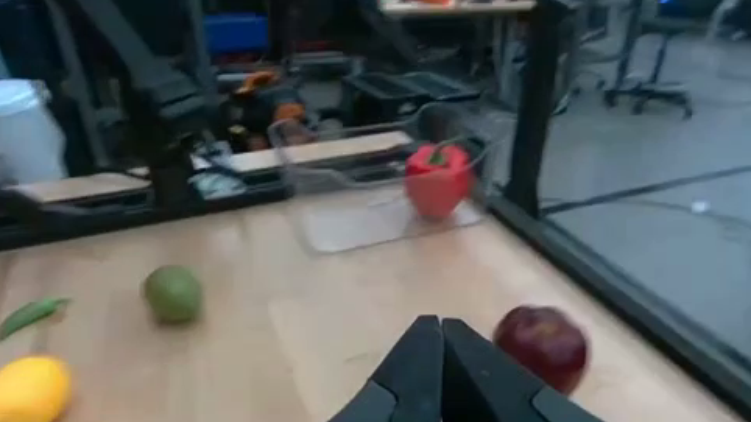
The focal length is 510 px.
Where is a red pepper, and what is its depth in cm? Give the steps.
Location: (438, 179)
Edges: (438, 145), (438, 220)
Size in pixels = 220 - 145 = 75 px
Actual size: about 9.1 cm
Depth = focal length * actual size / size in pixels = 510 * 9.1 / 75 = 61.9 cm
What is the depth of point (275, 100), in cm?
207.3
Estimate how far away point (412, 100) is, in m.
2.269
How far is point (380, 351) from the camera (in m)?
0.441
